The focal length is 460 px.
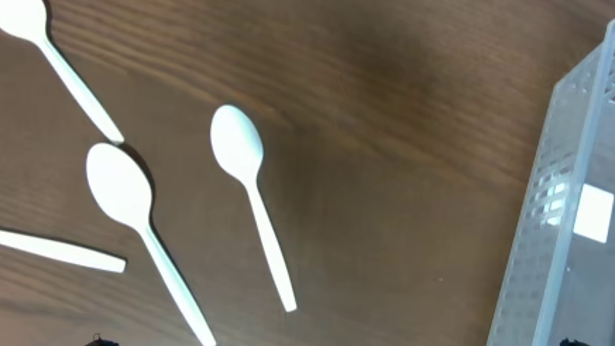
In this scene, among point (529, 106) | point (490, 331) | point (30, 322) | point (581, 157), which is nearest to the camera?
point (581, 157)

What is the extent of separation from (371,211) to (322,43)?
14.9 centimetres

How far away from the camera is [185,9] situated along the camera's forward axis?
39.3 centimetres

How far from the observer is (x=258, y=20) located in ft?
1.30

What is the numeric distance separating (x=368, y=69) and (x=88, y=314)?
0.947ft

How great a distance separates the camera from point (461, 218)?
1.210ft

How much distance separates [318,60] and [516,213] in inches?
8.31

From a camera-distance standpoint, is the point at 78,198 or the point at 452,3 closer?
the point at 78,198

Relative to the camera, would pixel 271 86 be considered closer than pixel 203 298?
No

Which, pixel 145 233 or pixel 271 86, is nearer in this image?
pixel 145 233

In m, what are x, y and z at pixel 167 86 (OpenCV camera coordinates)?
(-0.111, -0.068, 0.375)

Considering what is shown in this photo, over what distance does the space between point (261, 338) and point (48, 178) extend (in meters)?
0.20

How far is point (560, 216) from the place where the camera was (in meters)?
0.30

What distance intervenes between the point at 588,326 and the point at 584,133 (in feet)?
0.55

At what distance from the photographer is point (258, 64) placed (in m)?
0.39

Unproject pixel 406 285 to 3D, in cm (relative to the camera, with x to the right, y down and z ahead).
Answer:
(7.8, 8.9, 35.1)

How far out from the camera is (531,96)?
40.2 cm

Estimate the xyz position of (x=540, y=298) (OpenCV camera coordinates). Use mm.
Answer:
(147, 79, 275)

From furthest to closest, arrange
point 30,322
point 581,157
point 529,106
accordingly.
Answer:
point 529,106 > point 30,322 > point 581,157

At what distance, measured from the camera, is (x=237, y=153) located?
1.191ft

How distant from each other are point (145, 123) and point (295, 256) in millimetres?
155

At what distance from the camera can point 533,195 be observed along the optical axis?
362mm

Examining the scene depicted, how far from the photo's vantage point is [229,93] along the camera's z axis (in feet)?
1.24
